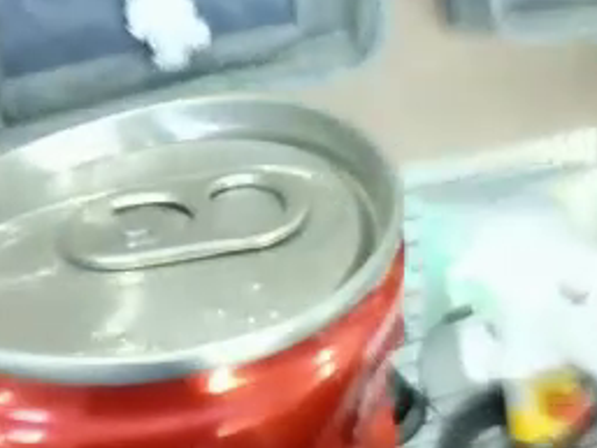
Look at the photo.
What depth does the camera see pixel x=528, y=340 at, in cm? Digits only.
84
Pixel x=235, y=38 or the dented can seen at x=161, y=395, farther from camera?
pixel x=235, y=38
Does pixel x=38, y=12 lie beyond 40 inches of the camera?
No
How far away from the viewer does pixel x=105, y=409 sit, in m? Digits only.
0.09
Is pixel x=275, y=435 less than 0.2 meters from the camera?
Yes
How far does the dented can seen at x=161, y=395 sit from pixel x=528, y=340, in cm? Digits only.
80
